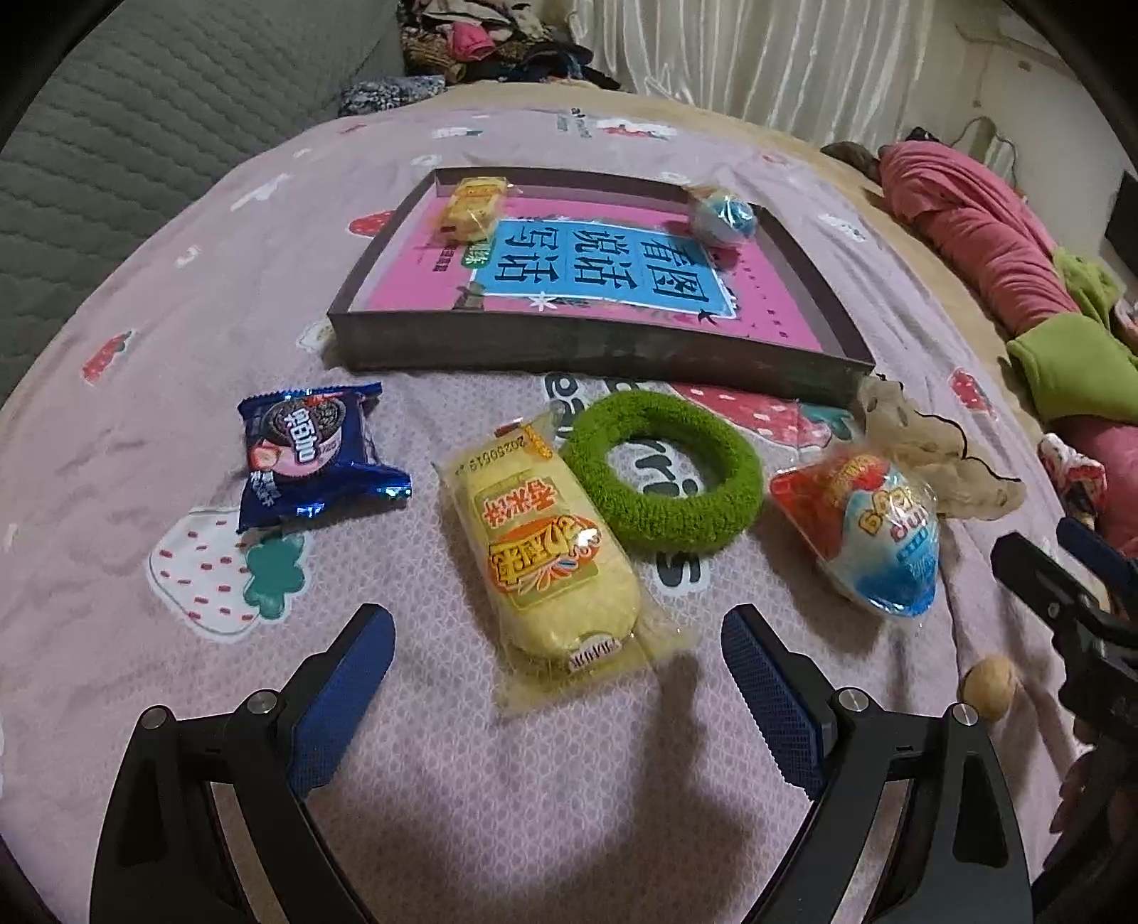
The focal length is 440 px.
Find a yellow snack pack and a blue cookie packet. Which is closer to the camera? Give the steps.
Yellow snack pack: pixel (578, 617), depth ~ 11.8 cm
Blue cookie packet: pixel (310, 450), depth ~ 14.5 cm
Depths: 11.8 < 14.5
Closer: yellow snack pack
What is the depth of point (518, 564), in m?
0.13
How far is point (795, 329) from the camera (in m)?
0.25
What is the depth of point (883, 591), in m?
0.12
